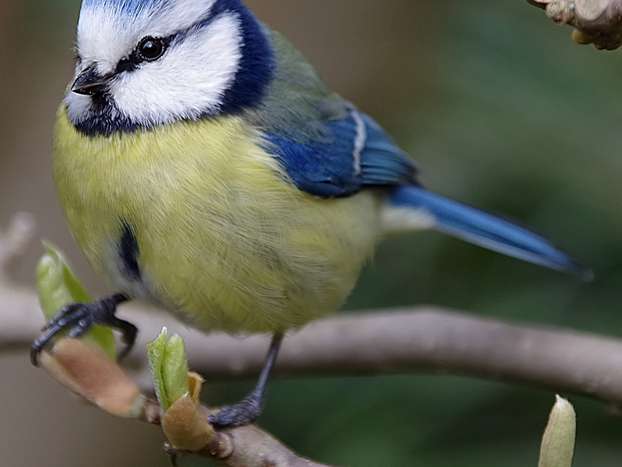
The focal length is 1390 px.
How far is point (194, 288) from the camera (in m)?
0.211
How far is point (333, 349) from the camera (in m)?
0.244
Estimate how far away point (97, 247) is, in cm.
21.7
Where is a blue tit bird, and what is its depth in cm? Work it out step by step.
Pixel: (228, 167)
Endpoints: (80, 48), (583, 272)
Size in the image = sqrt((583 - 80)^2 + (272 - 48)^2) = 551 px
Actual size ≈ 8.5 cm
Depth = focal length * actual size / size in the image = 1390 * 8.5 / 551 = 21.4 cm
